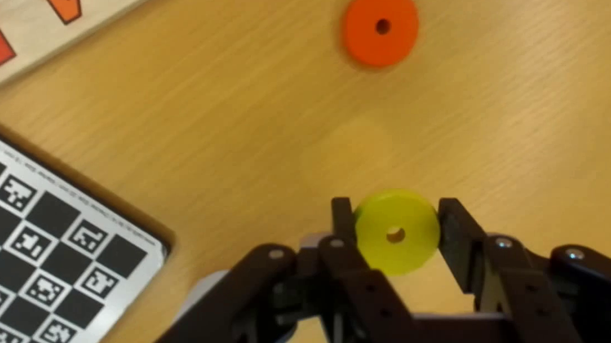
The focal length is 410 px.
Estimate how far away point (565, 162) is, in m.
0.238
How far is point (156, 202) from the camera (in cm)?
22.1
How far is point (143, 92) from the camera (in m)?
0.201
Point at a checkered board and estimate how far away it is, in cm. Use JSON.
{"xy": [63, 261], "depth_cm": 21.6}
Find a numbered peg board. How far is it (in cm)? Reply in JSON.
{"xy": [41, 10], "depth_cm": 17.5}
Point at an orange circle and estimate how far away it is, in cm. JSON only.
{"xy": [381, 22], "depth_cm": 19.6}
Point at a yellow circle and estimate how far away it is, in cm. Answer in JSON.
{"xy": [396, 214], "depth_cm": 16.2}
